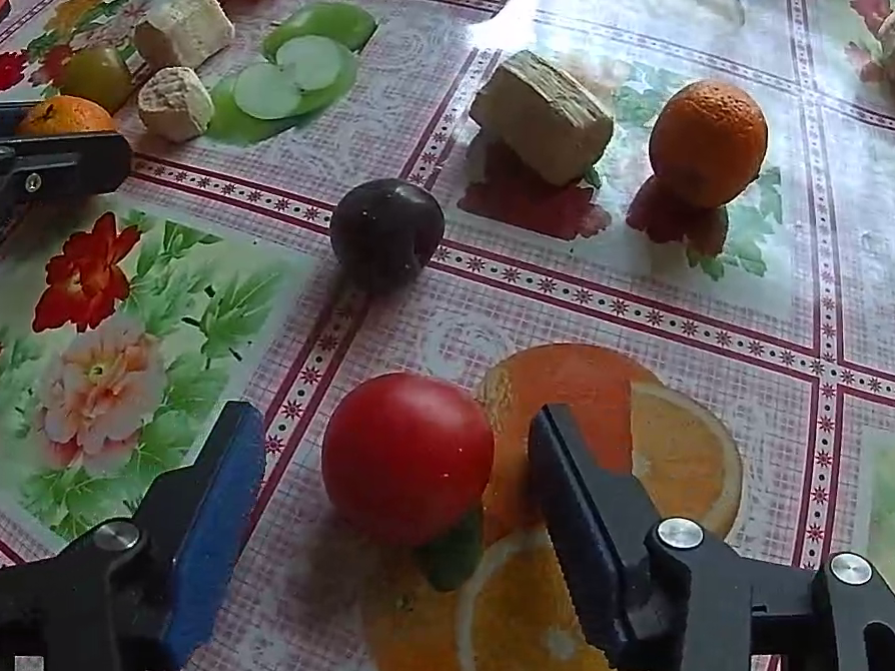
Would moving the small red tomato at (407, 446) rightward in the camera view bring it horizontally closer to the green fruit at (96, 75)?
No

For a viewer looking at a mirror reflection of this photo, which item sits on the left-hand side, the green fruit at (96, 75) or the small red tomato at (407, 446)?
The small red tomato

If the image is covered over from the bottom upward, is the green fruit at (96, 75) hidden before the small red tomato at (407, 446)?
No

